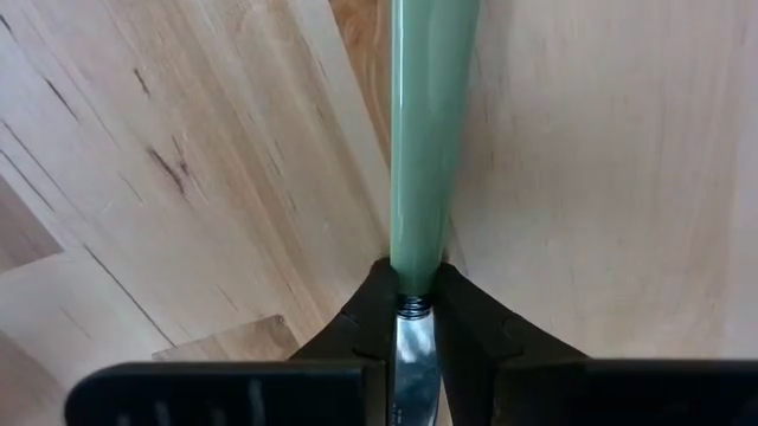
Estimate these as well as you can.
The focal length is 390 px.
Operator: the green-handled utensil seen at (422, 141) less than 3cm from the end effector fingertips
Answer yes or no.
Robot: No.
